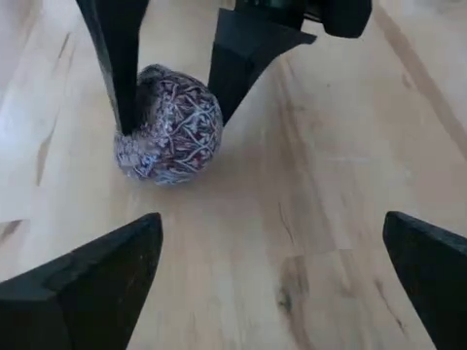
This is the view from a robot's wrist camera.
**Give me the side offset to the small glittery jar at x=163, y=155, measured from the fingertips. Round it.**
Left: 5 cm.

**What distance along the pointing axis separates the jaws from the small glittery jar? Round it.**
4 cm.

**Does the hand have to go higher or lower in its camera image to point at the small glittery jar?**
Up.

